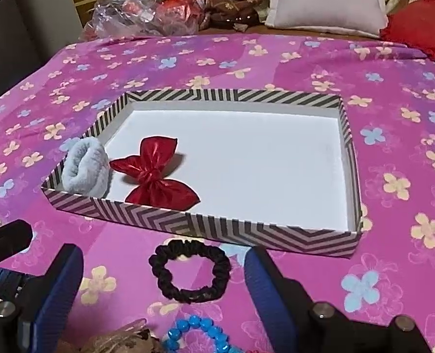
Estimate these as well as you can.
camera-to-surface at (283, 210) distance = 28.5 centimeters
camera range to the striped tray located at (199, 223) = 25.0 centimeters
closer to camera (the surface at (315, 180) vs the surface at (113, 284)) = The surface at (113, 284)
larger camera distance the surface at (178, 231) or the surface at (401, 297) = The surface at (178, 231)
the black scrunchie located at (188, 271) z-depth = 24.8 centimeters
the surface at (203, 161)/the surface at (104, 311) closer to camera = The surface at (104, 311)
